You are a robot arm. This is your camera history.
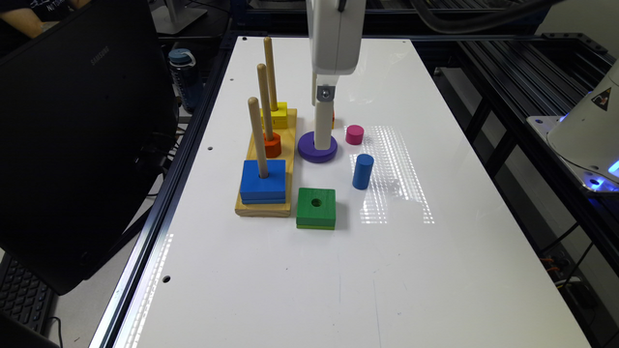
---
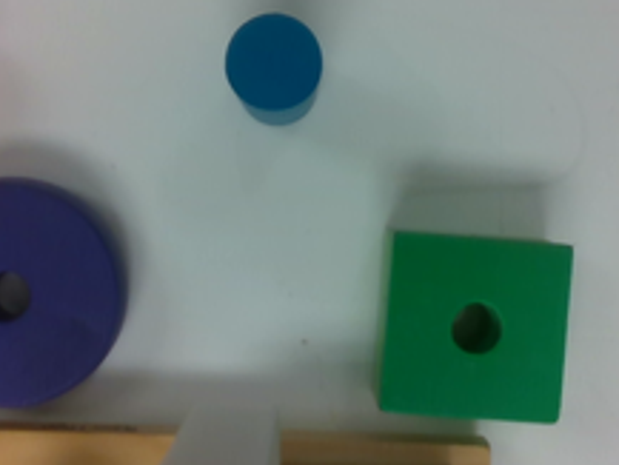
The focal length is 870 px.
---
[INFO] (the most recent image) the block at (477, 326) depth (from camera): 12.4 inches
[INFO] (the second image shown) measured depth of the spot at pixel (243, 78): 10.1 inches
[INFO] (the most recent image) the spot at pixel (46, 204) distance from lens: 11.7 inches
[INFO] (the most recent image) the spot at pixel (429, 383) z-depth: 11.5 inches
